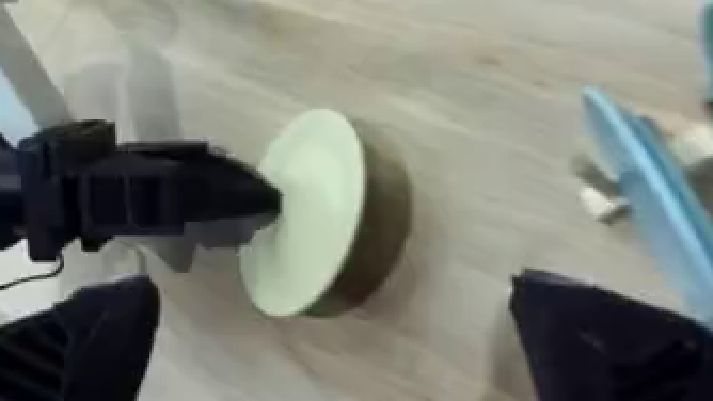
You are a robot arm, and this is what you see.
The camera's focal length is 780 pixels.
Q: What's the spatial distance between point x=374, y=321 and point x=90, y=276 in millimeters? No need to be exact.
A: 226 millimeters
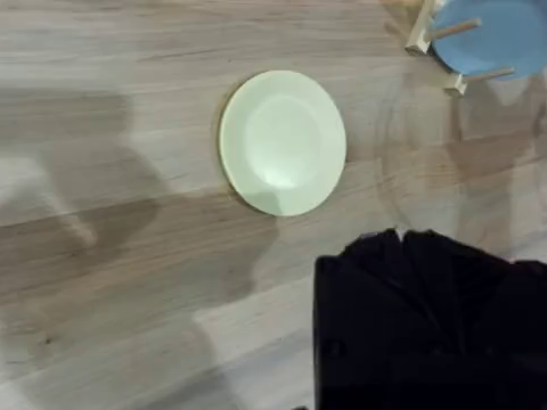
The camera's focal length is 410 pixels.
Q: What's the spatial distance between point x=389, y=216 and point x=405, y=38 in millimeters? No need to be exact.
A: 173 millimeters
